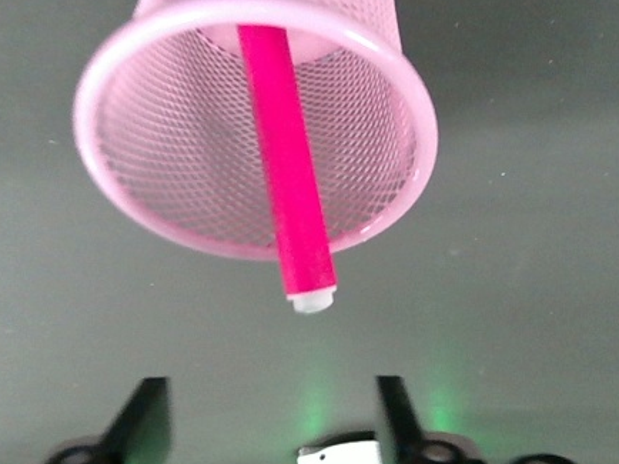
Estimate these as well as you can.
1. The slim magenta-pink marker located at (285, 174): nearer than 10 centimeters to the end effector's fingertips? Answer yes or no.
yes
